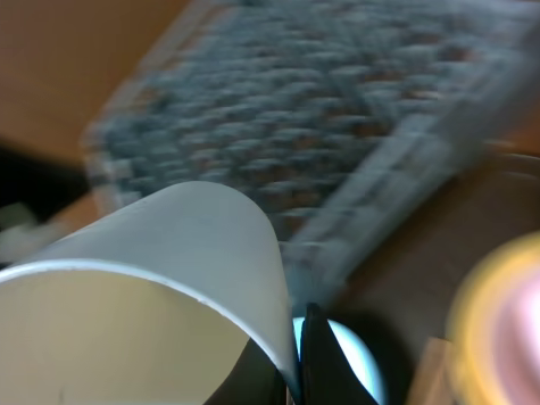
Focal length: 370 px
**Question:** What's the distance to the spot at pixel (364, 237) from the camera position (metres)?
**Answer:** 0.332 m

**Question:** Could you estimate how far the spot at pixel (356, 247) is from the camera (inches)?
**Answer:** 13.2 in

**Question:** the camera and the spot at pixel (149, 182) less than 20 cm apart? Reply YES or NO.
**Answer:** NO

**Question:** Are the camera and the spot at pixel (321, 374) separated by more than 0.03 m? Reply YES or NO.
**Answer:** YES

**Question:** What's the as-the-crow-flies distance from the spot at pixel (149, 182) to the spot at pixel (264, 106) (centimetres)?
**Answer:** 23.2 cm

